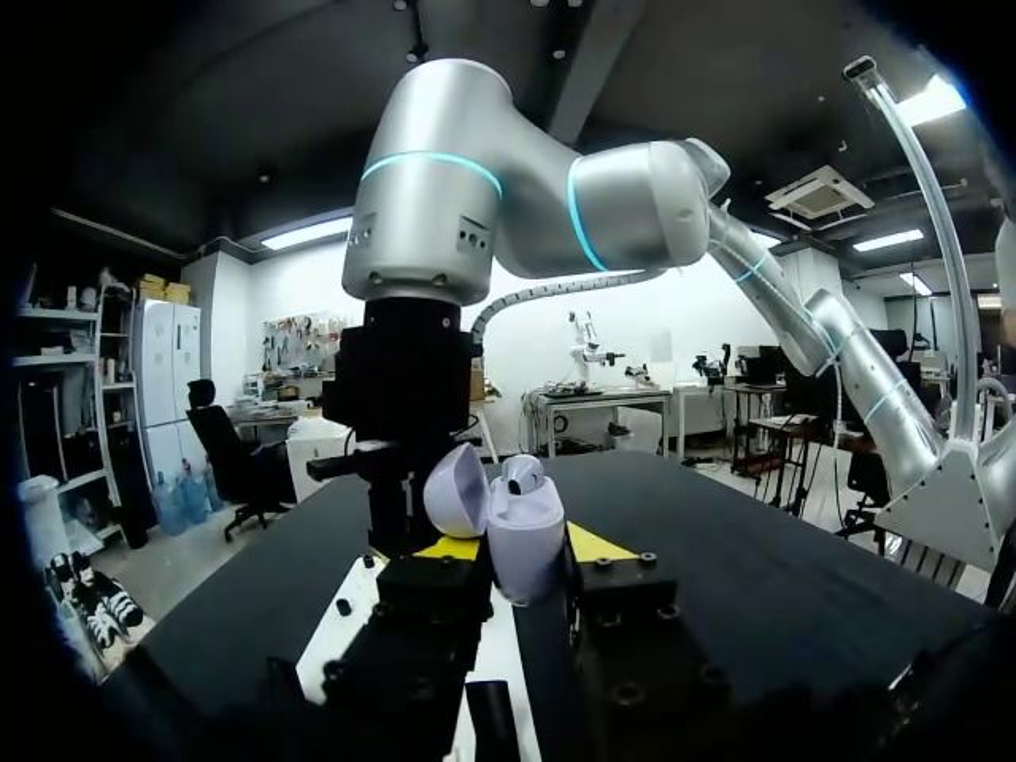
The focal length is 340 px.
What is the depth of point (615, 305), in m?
3.171
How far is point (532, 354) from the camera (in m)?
3.105
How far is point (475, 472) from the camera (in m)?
0.114
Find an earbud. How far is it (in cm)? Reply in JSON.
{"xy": [524, 475], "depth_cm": 11.2}
